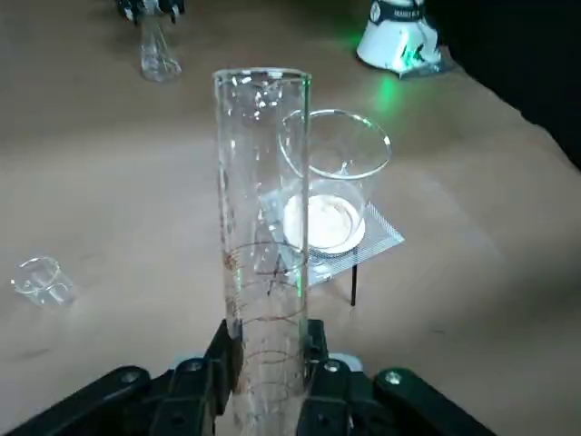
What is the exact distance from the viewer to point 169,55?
0.827 m

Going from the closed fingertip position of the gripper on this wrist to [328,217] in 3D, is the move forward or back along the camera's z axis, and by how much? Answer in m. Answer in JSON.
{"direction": "forward", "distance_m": 0.250}

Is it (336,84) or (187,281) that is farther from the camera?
(336,84)

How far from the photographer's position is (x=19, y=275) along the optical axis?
18.74 inches

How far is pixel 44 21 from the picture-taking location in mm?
919

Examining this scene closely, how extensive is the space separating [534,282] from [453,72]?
61.3 centimetres

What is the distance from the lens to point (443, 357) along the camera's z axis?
0.449 meters

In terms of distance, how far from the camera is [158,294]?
1.556 ft

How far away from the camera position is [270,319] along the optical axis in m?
0.124

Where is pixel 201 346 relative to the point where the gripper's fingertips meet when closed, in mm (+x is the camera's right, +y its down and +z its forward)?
(-104, 103, 281)

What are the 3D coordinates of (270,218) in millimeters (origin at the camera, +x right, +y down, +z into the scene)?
(-7, -1, 115)

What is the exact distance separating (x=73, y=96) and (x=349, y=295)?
691 millimetres

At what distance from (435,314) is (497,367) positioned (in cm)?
9.5

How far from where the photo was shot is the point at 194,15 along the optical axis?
3.285ft

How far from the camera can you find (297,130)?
0.108m

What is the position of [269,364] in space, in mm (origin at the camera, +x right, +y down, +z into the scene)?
(-8, 52, 128)

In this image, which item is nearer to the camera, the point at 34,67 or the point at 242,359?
the point at 242,359

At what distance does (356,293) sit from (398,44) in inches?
25.31

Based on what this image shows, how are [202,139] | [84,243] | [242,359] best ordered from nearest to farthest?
1. [242,359]
2. [84,243]
3. [202,139]

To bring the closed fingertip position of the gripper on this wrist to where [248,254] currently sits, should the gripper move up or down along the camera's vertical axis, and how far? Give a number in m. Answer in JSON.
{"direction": "up", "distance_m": 0.040}

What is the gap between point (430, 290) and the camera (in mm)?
507

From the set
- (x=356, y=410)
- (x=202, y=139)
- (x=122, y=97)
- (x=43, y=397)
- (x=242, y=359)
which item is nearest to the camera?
(x=356, y=410)

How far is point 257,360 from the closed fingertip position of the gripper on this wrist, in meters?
0.029

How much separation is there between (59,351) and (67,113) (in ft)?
1.608

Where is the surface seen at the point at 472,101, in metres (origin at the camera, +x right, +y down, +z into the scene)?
(0.425, -0.287, 0.824)

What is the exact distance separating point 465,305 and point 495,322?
4.3 cm
